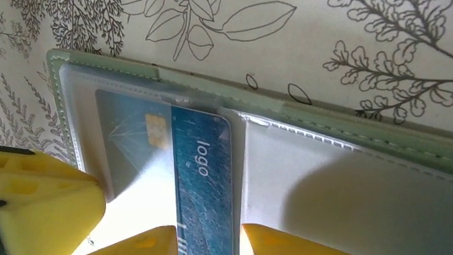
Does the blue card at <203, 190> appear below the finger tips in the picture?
No.

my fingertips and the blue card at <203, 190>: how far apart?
1.6 centimetres in a straight line.

